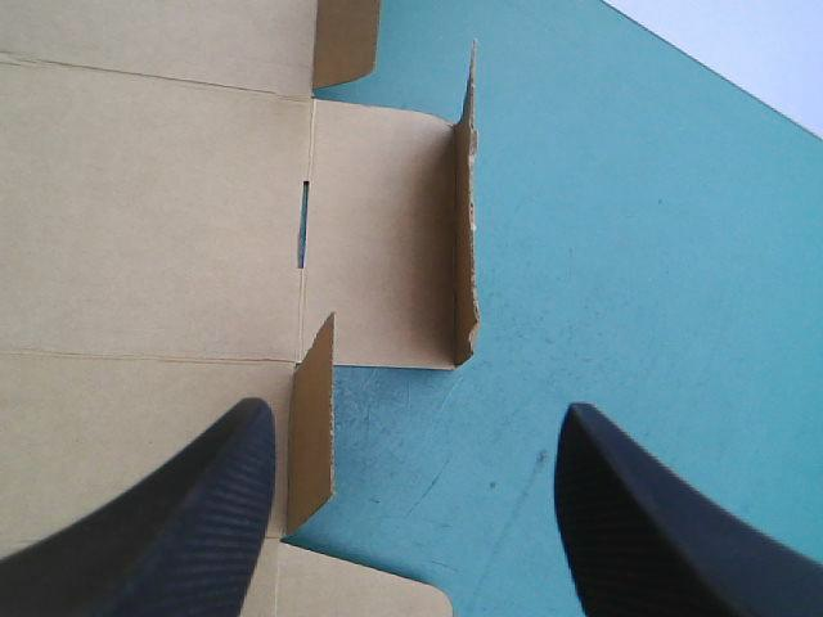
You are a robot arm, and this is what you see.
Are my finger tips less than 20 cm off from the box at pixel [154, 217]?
No.
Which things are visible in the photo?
An unfolded cardboard box with raised flaps and two dark gripper fingers are visible above a flat surface.
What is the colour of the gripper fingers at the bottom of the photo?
The gripper fingers are black.
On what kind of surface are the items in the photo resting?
A flat teal surface.
